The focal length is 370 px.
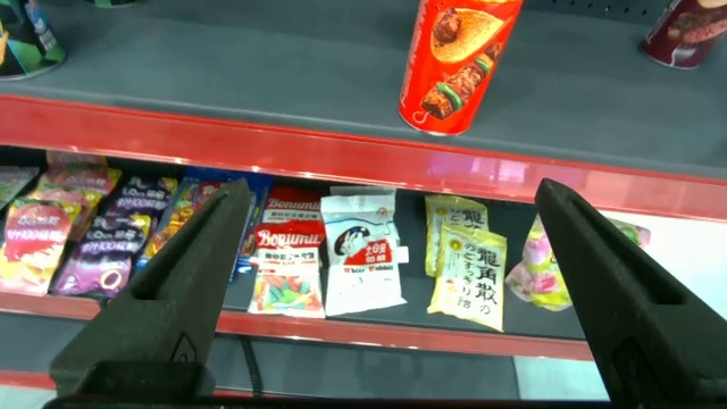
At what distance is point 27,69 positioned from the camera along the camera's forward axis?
0.305 metres

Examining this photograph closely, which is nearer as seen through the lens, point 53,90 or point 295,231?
point 53,90

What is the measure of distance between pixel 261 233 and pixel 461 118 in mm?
481

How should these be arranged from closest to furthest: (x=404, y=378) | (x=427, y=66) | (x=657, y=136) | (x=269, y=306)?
(x=427, y=66), (x=657, y=136), (x=269, y=306), (x=404, y=378)

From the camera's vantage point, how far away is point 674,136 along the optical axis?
0.350 metres

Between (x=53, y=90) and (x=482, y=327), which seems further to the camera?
(x=482, y=327)

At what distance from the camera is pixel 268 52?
0.372m

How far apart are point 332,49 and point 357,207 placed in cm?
36.8

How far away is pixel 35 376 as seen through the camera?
91.6 cm

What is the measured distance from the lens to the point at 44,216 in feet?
2.178

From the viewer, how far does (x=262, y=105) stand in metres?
0.313

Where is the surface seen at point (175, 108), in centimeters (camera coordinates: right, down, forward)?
(-15.2, -8.1, 30.4)

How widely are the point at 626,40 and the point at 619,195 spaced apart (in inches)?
10.85

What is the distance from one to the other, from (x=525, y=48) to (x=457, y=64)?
0.745 ft

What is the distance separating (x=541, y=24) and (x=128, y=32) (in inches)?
18.95

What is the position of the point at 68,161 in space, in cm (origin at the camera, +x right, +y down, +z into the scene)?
(-61.0, -9.6, 77.5)

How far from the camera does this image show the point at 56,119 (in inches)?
11.74

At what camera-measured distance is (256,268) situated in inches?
26.50

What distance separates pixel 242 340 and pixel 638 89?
976 millimetres

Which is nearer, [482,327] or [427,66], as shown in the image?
[427,66]

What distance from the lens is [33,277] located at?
0.628 metres

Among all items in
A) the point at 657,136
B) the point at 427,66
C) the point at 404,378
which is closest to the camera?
the point at 427,66

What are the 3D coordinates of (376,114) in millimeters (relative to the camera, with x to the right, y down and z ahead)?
(12, -80, 321)
